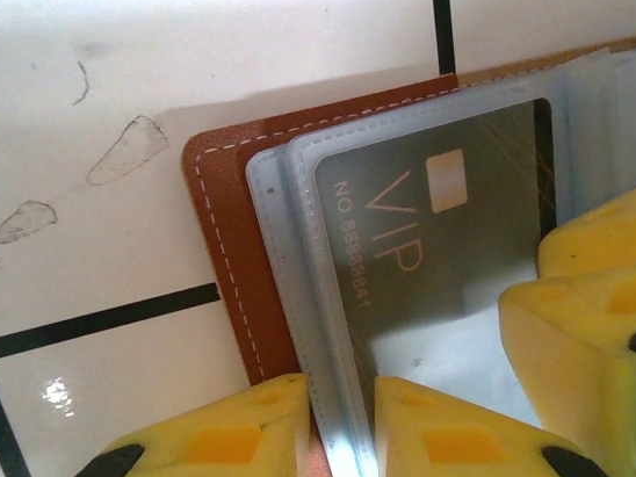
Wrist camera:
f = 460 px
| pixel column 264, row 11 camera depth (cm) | 8 |
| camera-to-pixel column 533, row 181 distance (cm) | 9 |
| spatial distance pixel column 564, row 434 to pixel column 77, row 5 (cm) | 10 |
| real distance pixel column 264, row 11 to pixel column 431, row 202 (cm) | 5 |
